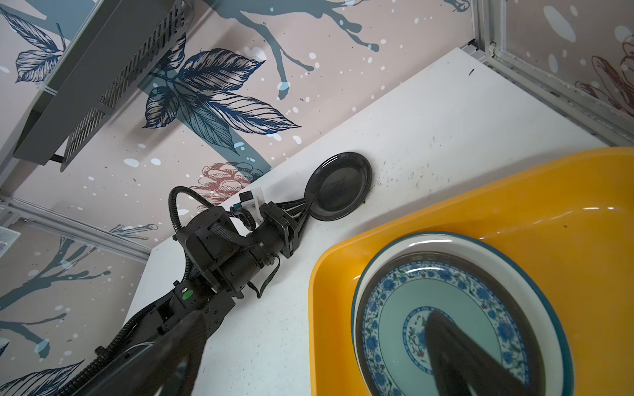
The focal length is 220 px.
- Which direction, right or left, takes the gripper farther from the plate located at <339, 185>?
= left
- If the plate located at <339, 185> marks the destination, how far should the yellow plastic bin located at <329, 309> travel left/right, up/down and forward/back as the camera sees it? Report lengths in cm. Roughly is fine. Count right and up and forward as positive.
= (+3, +16, +15)
